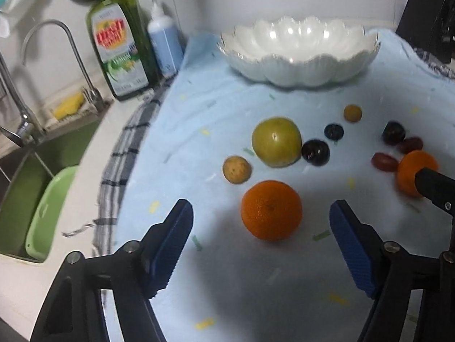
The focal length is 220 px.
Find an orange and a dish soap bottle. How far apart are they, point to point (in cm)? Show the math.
Orange: at (271, 209), depth ≈ 14.9 cm
Dish soap bottle: at (120, 42), depth ≈ 31.8 cm
Gap across the image ≈ 35.0 cm
Depth gap = 31.8 − 14.9 = 16.9 cm
Distance = √(gap across the image² + depth gap²) = √(35.0² + 16.9²) = 38.9 cm
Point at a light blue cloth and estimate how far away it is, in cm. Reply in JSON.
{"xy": [205, 100], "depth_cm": 32.4}
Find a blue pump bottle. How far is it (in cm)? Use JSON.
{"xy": [164, 42], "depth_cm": 37.9}
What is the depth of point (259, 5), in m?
0.434
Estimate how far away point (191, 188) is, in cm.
20.6
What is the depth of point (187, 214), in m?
0.104
